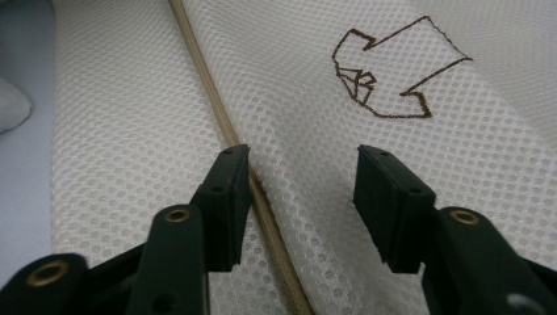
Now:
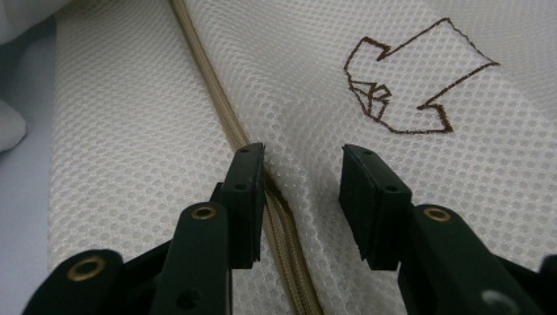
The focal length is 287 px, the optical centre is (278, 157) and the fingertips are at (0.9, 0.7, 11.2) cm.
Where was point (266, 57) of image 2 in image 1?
[255, 49]
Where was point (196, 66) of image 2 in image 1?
[189, 53]
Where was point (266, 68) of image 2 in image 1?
[254, 60]
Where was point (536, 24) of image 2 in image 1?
[508, 24]
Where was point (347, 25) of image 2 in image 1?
[335, 17]
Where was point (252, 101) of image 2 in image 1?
[242, 96]
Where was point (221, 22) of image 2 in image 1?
[214, 15]
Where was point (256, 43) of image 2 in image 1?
[247, 36]
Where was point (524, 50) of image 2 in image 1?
[498, 46]
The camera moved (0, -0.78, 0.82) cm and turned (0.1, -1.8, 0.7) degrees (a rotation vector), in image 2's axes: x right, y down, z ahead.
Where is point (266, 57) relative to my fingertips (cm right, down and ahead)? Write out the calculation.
Same point in image 1: (255, 49)
Lens distortion: small
Corrected for the turn = (255, 49) rotated by (-0.1, 1.8, -0.7) degrees = (263, 50)
Parallax in y = 50 - 57 = -7 px, too small to triangulate
Depth ≈ 13.6 cm
Right of the camera = (x - centre x) * depth / focal length = (266 - 278) * 13.6 / 287 = -0.6 cm
Down from the camera = (y - centre y) * depth / focal length = (57 - 157) * 13.6 / 287 = -4.7 cm
Offset = (right, down, depth) - fingertips = (-0.6, -4.7, 13.6) - (0.9, 0.7, 11.2) = (-1.5, -5.4, 2.4) cm
Between the fingers? no
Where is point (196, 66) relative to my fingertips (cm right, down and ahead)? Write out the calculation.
Same point in image 1: (189, 53)
Lens distortion: small
Corrected for the turn = (189, 53) rotated by (-0.1, 1.8, -0.7) degrees = (198, 56)
Parallax in y = 56 - 66 = -10 px
Pixels from centre = 56 - 157 = -101 px
Depth = (focal length * move down - pixels from centre * move ahead) / parallax = (287 * (-0.78) - (-101) * 0.82) / (-10) = (-223.86 - (-82.82)) / (-10) = -141.04 / (-10) = 14.1 cm
Right of the camera = (x - centre x) * depth / focal length = (196 - 278) * 14.1 / 287 = -4.0 cm
Down from the camera = (y - centre y) * depth / focal length = (66 - 157) * 14.1 / 287 = -4.5 cm
Offset = (right, down, depth) - fingertips = (-4.0, -4.5, 14.1) - (0.9, 0.7, 11.2) = (-4.9, -5.2, 2.9) cm
Between the fingers? no
